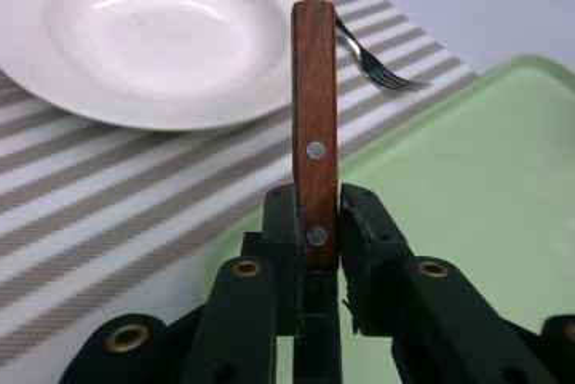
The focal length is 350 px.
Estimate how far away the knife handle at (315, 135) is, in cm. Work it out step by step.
Real size ≈ 1.2 cm
Opposite edges: (292, 135), (335, 135)
Apparent size = 335 - 292 = 43 px
Distance = focal length * real size / apparent size = 350 * 1.2 / 43 = 9.8 cm
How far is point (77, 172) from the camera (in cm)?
18.7
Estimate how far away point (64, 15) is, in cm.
22.0
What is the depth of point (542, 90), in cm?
31.3
